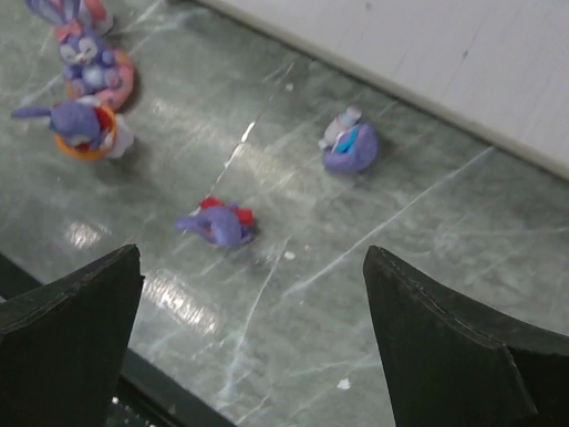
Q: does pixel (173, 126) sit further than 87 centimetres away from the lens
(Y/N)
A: N
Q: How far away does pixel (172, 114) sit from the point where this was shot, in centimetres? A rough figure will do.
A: roughly 38 centimetres
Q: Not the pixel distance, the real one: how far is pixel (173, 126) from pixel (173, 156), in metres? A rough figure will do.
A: roughly 0.03 metres
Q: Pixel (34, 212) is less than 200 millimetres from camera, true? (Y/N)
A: N
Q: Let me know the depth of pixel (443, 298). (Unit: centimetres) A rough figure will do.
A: roughly 10 centimetres
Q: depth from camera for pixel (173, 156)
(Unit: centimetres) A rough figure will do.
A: roughly 37 centimetres
